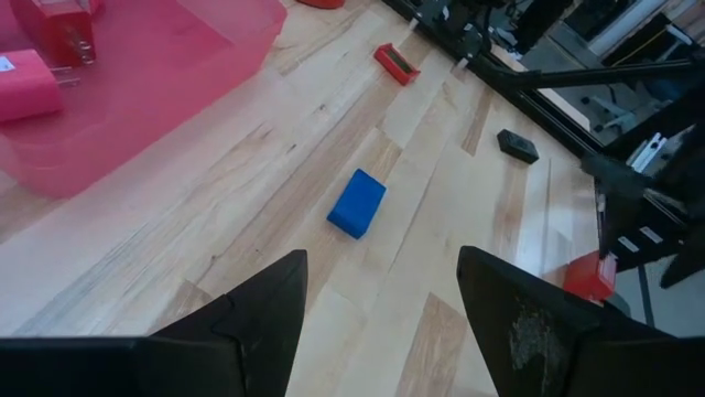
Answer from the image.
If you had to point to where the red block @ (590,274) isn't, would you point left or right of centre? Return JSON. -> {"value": "left"}
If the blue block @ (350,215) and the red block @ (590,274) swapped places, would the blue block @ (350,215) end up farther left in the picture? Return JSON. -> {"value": "no"}
